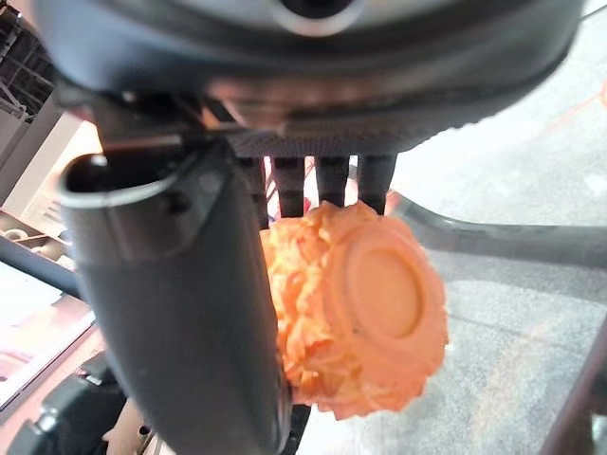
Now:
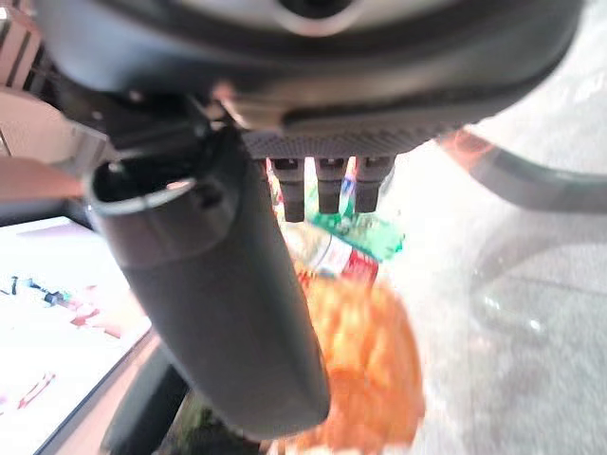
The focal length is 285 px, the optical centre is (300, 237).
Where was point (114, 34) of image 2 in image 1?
on the gripper
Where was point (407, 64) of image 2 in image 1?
on the gripper
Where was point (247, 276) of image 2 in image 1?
on the gripper
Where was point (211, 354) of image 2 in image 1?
on the gripper
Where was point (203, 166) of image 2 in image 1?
on the gripper
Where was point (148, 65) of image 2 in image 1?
on the gripper
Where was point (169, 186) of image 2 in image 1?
moved
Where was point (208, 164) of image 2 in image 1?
on the gripper
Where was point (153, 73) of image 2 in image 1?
on the gripper
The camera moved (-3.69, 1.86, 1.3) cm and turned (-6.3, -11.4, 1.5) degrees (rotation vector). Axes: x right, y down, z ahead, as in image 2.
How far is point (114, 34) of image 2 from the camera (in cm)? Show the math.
Match in image 1: it moves with the camera, so can't triangulate
Depth by eye ≈ 4.0 cm
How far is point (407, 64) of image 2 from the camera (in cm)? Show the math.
Match in image 1: it moves with the camera, so can't triangulate
Depth by eye ≈ 4.4 cm
